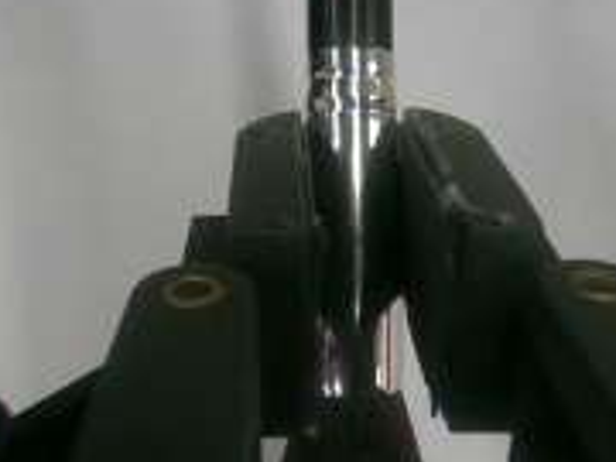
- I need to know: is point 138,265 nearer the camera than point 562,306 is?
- No
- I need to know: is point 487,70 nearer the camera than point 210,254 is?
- No
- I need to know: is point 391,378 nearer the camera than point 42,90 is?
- Yes
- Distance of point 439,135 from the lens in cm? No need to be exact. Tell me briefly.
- 9 cm, roughly.
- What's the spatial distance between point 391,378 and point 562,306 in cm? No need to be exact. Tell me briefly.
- Looks like 3 cm.
